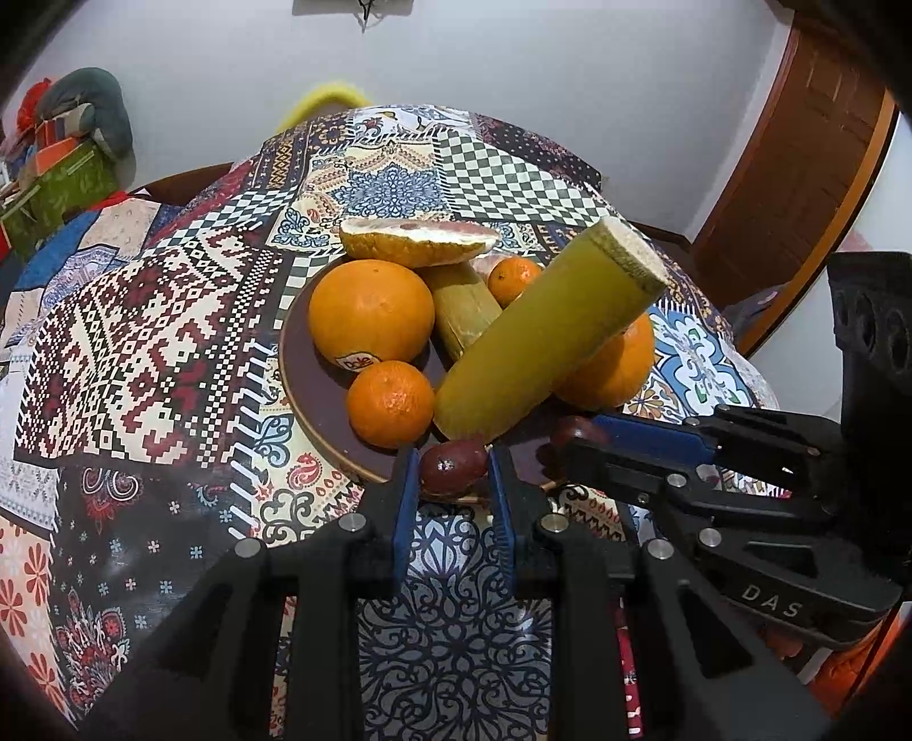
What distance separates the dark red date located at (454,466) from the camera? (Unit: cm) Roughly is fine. Around 11 cm
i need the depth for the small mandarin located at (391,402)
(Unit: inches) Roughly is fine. Around 5 in
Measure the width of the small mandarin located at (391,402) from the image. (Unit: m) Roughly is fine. Around 0.04 m
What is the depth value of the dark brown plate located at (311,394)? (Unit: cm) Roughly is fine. Around 15 cm
